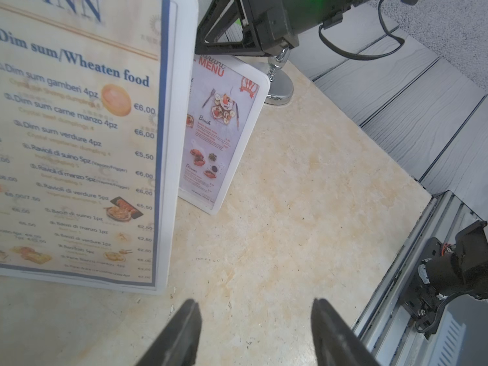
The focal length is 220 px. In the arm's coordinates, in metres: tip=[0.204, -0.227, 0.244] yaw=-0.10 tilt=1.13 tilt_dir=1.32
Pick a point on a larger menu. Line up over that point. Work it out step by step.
Larger menu: pixel (48, 137)
Going straight down, the gripper lands at: (195, 338)
Error right in the image: about -0.138 m
Error up in the image: about 0.101 m
Image right, in the arm's axes = (cos(yaw), sin(yaw)) = (cos(-0.10), sin(-0.10)) = (0.995, -0.100)
Image up, in the arm's axes = (-sin(yaw), cos(yaw)) = (0.100, 0.995)
Move = error right * image right + error up * image up = -0.138 * (0.995, -0.100) + 0.101 * (0.100, 0.995) = (-0.127, 0.114) m
Target = tip + move = (0.204, -0.227) + (-0.127, 0.114) = (0.077, -0.113) m
Distance to move = sqrt((-0.127)^2 + 0.114^2) = 0.171 m
Already lined up (within 0.02 m)? 0.171 >= 0.02, so no
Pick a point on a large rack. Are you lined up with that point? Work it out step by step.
Large rack: pixel (182, 111)
Going straight down, the gripper lands at: (195, 338)
Error right in the image: about -0.049 m
Error up in the image: about 0.109 m
Image right, in the arm's axes = (cos(yaw), sin(yaw)) = (cos(-0.10), sin(-0.10)) = (0.995, -0.100)
Image up, in the arm's axes = (-sin(yaw), cos(yaw)) = (0.100, 0.995)
Move = error right * image right + error up * image up = -0.049 * (0.995, -0.100) + 0.109 * (0.100, 0.995) = (-0.038, 0.113) m
Target = tip + move = (0.204, -0.227) + (-0.038, 0.113) = (0.166, -0.114) m
Distance to move = sqrt((-0.038)^2 + 0.113^2) = 0.119 m
Lined up (within 0.02 m)? 0.119 >= 0.02, so no
